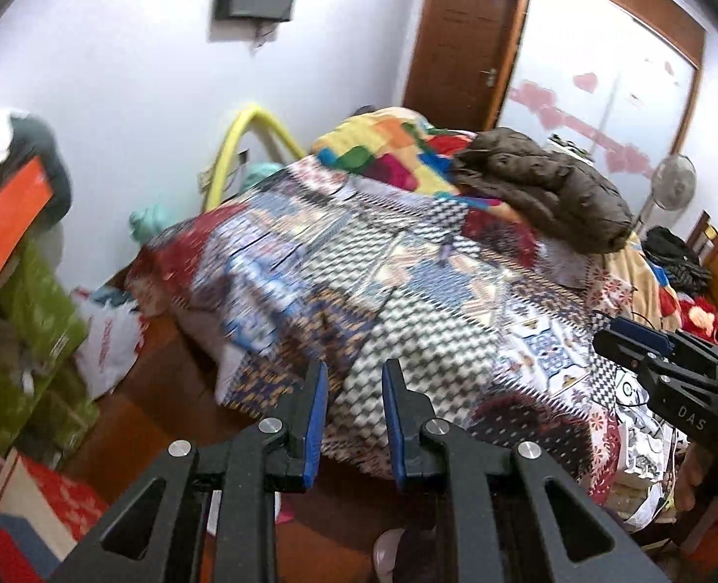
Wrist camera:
sensor-to-point at column 286, row 238 distance: 20.3 inches
the point at column 177, row 193 distance from the point at column 551, row 82: 96.4 inches
nearer of the point at column 575, row 91 and the point at column 273, row 49: The point at column 273, row 49
the point at column 180, row 356-the point at column 285, row 136 closer to camera: The point at column 180, row 356
camera proximity the point at column 551, row 82 vs the point at column 177, row 193: The point at column 177, row 193
dist the point at column 575, row 91 to the point at column 285, row 136: 81.1 inches
